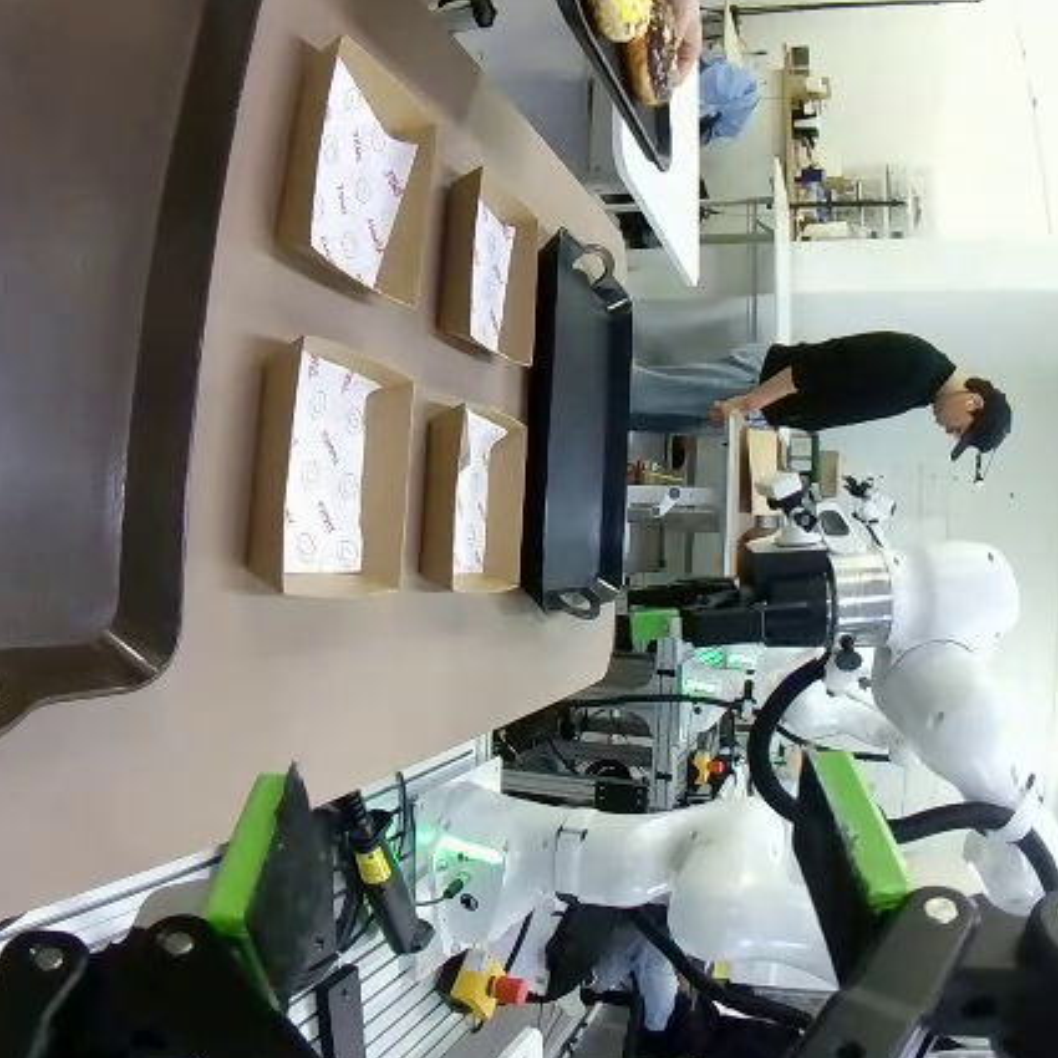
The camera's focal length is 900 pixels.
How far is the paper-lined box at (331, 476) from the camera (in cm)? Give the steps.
Physical size: about 15.5 cm
Edges: (320, 595), (343, 349)
Size in pixels = sqrt((343 - 320)^2 + (595 - 349)^2) = 247 px
Distance = focal length * physical size / size in pixels = 900 * 15.5 / 247 = 56.5 cm
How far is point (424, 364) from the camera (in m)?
0.668
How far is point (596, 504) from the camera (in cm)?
107.8
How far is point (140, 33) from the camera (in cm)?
36.3
